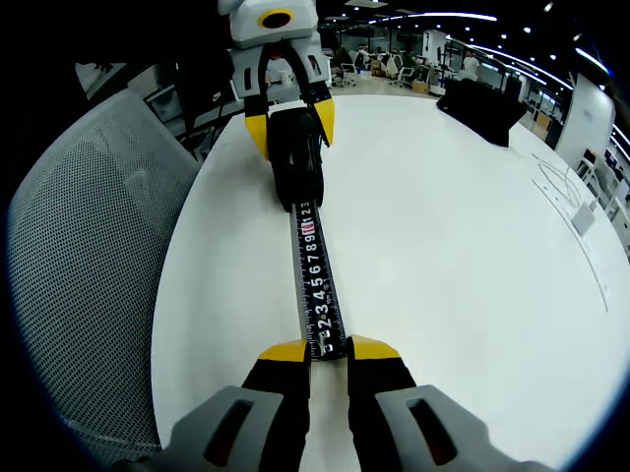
To grasp the tape measure at [322, 324], the gripper must open about 0.024 meters.
Seen from the camera, the tape measure at [322, 324] lies at a depth of 0.124 meters.
